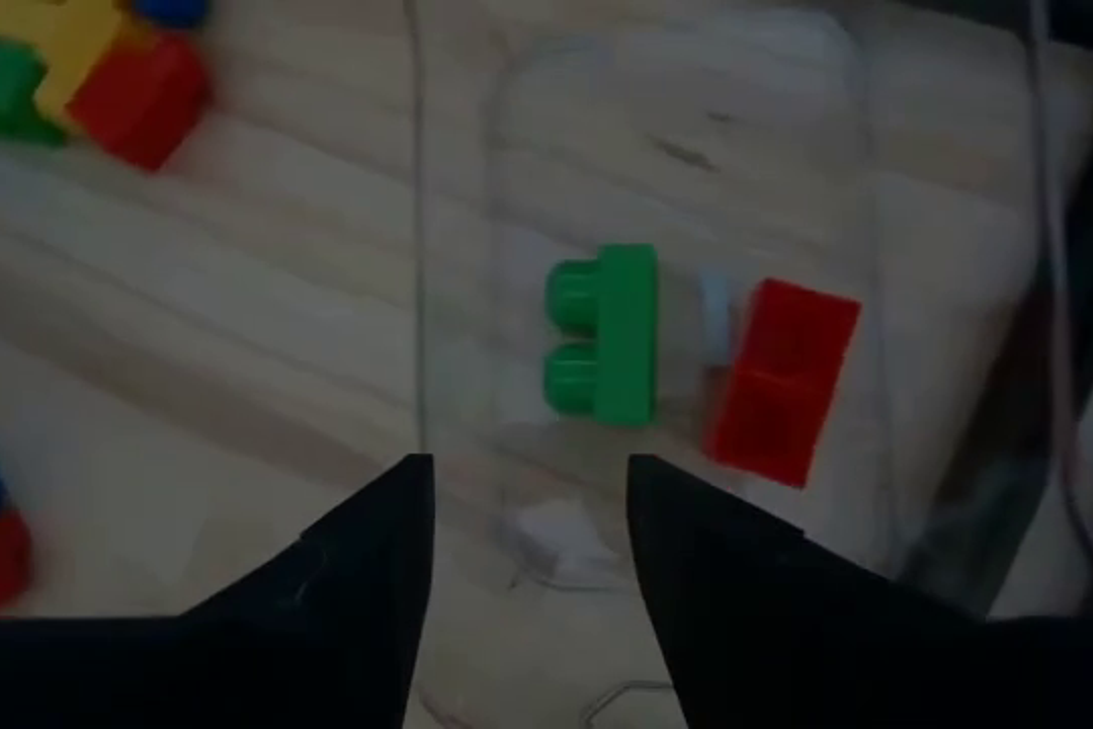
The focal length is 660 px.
The span of the red block at [782, 381] along its longest direction is six centimetres.
The real width of the red block at [782, 381] is roughly three centimetres.
Seen from the camera, the red block at [782, 381] lies at a depth of twenty-two centimetres.
The actual distance between the green block at [606, 333] and the red block at [782, 381] is close to six centimetres.
